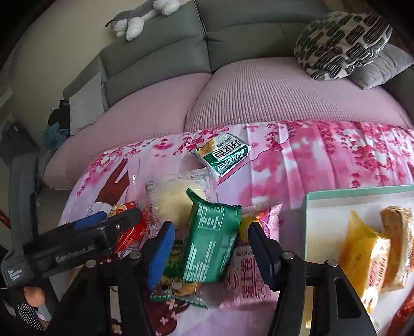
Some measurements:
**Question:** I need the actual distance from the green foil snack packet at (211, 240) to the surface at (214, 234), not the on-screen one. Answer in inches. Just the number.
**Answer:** 0.2

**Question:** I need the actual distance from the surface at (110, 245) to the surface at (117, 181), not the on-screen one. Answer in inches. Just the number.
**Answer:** 8.1

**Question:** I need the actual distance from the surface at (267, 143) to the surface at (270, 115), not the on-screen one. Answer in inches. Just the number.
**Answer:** 3.6

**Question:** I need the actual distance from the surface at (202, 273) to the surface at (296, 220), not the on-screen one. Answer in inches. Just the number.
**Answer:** 4.4

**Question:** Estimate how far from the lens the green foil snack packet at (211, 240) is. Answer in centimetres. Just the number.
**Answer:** 12.1

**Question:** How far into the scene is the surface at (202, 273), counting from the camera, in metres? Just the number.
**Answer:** 0.119

